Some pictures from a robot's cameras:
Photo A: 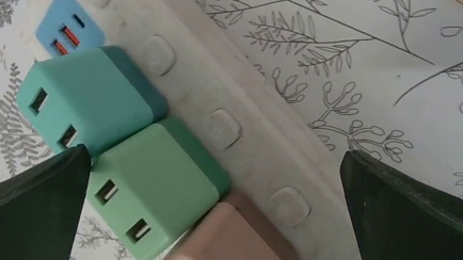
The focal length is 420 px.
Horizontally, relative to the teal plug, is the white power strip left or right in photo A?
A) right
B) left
A) right

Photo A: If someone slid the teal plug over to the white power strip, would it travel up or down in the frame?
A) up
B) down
B) down

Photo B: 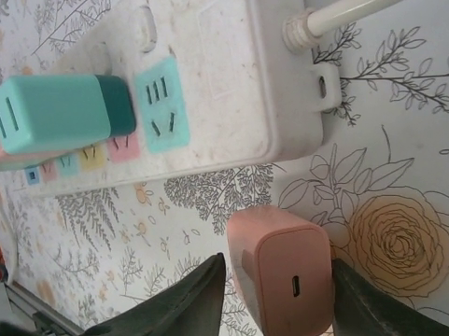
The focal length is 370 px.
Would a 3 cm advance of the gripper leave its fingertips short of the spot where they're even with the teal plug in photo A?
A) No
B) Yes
A) No

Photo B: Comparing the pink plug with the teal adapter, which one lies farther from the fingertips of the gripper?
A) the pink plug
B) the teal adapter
B) the teal adapter

